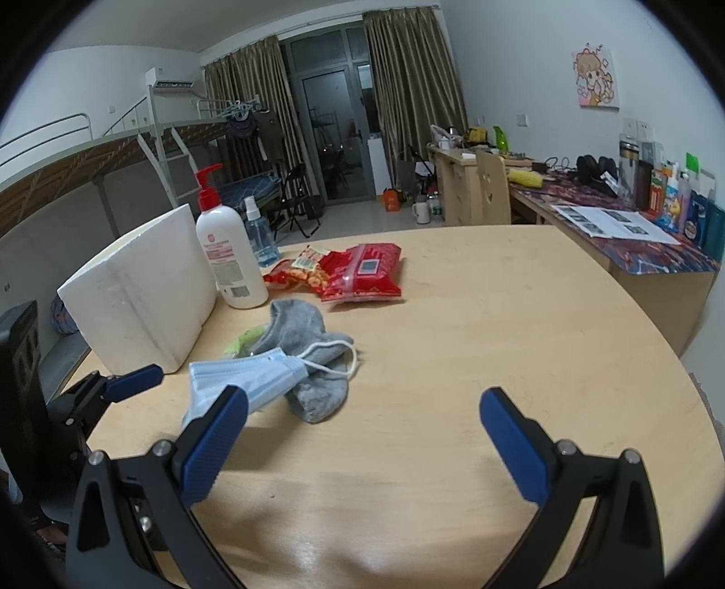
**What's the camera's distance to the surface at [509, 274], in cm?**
32.3 cm

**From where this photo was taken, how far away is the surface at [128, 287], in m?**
0.205 m

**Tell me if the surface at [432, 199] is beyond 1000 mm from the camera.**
yes

